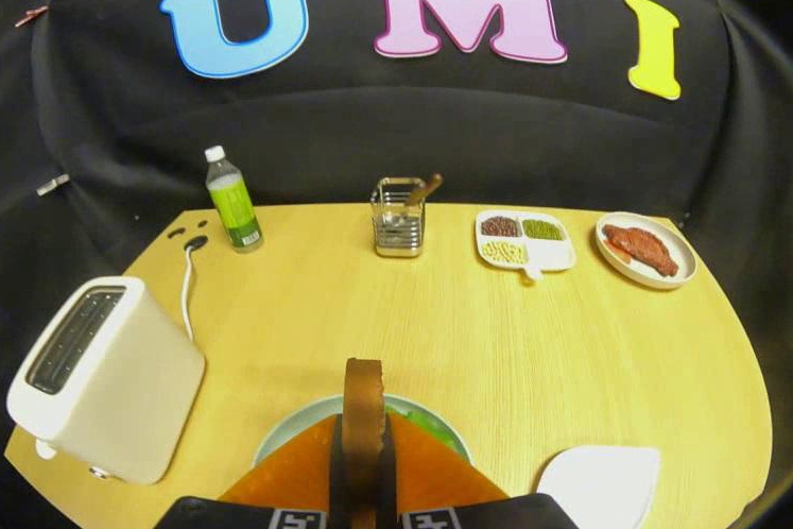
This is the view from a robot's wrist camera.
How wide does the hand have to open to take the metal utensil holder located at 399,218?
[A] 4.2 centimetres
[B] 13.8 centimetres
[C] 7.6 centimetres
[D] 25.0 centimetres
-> C
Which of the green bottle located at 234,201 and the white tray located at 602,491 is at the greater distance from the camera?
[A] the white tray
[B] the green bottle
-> B
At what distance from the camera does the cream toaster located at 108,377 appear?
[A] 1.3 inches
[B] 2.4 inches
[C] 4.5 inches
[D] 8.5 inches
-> D
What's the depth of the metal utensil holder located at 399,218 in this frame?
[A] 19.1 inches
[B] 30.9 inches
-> A
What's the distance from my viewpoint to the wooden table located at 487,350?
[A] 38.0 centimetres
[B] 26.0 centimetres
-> A
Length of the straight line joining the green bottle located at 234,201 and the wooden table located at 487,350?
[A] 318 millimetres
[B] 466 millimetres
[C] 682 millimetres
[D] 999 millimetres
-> B
